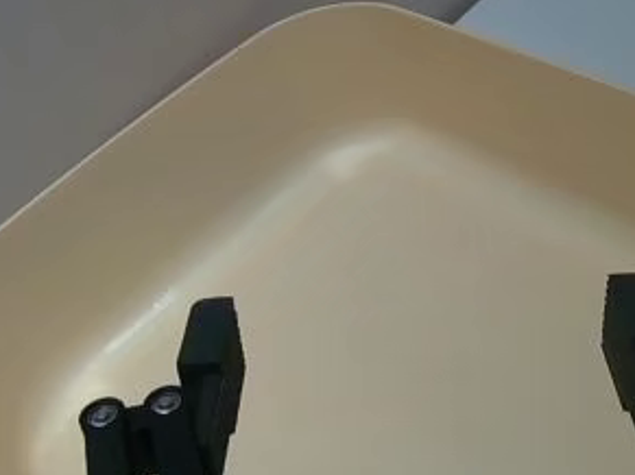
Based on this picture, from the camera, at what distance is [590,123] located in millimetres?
322

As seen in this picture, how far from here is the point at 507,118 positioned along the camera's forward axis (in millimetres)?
359

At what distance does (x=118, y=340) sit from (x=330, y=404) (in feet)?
0.33

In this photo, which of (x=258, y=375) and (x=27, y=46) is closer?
(x=27, y=46)

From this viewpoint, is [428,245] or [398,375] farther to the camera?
[428,245]

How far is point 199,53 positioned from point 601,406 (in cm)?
22.1

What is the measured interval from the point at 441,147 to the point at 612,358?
243mm

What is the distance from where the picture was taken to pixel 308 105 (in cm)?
41.0

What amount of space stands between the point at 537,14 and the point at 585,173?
16.7cm

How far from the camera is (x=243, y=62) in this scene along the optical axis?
380 mm

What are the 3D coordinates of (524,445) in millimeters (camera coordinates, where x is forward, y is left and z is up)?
(312, -74, -74)

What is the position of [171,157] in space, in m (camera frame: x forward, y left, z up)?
(0.376, 0.063, 0.035)

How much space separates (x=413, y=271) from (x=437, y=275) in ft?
0.04

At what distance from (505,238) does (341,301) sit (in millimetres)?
76

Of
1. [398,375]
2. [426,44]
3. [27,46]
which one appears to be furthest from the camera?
[426,44]

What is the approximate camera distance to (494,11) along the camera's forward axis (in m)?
0.48

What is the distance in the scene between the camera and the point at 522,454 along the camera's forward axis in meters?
0.31

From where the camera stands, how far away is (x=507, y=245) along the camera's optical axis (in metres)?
0.37

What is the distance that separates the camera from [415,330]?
35.4 cm

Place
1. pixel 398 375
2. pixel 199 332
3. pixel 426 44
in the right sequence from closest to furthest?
pixel 199 332
pixel 398 375
pixel 426 44

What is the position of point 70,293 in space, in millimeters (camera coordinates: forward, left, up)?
(366, 101, -22)

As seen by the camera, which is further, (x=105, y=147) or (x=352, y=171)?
(x=352, y=171)

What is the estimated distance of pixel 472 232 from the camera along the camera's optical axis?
1.245ft
